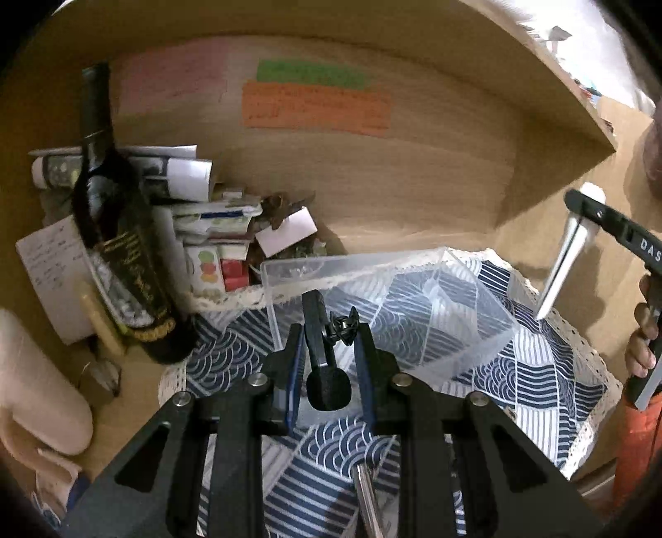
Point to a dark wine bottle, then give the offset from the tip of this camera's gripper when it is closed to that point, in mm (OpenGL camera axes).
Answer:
[120,232], offset (-149, 60, -4)

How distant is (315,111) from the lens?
282mm

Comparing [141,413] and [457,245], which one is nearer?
[141,413]

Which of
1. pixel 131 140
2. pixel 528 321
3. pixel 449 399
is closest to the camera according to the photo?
pixel 449 399

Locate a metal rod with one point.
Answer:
(368, 501)

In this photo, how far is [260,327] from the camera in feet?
0.885

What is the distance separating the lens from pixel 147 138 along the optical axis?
23.3 cm

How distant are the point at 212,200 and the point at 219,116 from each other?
0.371ft

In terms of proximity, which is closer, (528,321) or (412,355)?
(412,355)

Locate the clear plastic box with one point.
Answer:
(464,327)

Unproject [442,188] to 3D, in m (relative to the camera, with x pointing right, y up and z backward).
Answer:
(0.195, 0.140, -0.399)

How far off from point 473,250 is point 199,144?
1.790 ft

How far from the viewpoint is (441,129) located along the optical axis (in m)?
0.331

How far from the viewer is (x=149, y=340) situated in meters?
0.192

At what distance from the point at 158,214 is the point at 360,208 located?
11.38 inches

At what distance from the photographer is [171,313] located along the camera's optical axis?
8.01 inches

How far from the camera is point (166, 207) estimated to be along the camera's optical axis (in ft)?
0.602

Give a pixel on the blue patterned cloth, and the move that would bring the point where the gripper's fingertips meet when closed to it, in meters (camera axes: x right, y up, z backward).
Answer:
(534,373), offset (0.286, -0.113, -0.120)

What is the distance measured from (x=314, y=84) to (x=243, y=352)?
0.324m

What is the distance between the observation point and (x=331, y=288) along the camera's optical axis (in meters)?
0.328

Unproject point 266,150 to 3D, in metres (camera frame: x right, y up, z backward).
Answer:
(-0.083, 0.152, -0.299)
